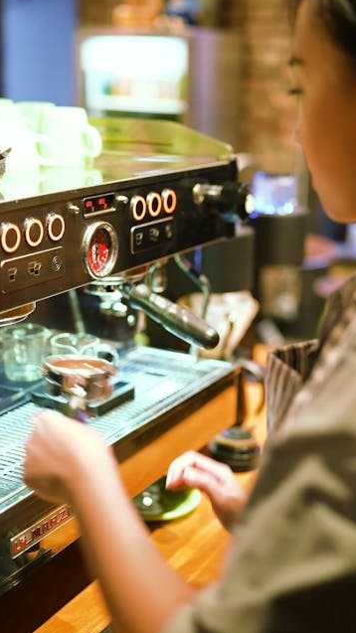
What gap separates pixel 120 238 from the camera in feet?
3.66

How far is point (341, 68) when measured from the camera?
630 mm

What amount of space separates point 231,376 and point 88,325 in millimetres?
271

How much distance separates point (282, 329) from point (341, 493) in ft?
14.5

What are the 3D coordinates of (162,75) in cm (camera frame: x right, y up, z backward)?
(-9, 138, -486)

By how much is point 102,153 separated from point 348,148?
86 centimetres

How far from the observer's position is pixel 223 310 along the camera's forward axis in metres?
1.72

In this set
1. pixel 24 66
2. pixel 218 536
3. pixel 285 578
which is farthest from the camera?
pixel 24 66

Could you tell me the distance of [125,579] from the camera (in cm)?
60

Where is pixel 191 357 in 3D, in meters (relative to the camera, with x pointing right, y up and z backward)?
(0.02, -0.07, -1.55)

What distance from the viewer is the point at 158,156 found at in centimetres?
145

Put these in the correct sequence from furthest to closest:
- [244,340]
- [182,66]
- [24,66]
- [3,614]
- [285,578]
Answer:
[24,66] > [182,66] > [244,340] > [3,614] > [285,578]

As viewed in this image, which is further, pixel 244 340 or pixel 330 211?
pixel 244 340

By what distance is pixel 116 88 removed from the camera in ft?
16.4

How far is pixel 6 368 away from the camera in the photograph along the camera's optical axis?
127 cm

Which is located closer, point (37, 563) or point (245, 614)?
point (245, 614)

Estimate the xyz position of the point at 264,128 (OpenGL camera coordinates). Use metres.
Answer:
(0.53, 1.16, -5.26)

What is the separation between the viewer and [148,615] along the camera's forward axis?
578 mm

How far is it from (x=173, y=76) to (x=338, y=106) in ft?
14.3

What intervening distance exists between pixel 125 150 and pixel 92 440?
0.92 metres

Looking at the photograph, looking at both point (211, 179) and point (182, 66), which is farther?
point (182, 66)

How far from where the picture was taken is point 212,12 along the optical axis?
497cm

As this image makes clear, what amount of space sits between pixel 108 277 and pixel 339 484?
645 mm
